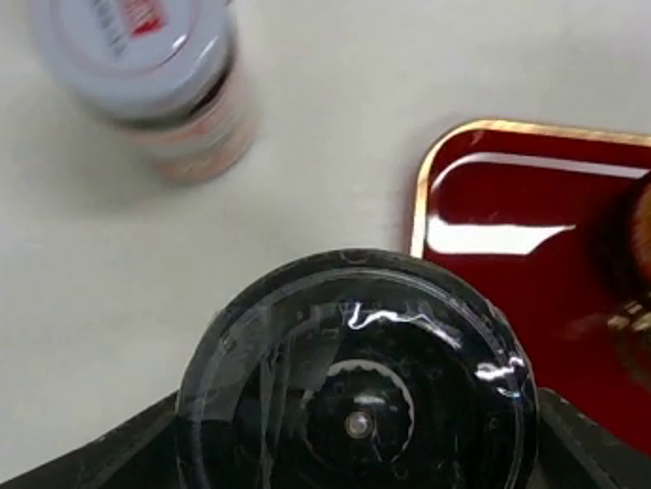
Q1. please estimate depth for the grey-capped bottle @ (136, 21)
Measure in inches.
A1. 10

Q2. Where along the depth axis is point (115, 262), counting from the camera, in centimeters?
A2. 33

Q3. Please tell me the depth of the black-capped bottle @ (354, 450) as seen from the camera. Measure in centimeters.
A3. 12

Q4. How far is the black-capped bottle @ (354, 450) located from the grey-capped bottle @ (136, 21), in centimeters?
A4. 17

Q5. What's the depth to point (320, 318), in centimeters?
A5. 12

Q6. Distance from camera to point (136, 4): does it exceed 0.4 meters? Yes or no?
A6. No.

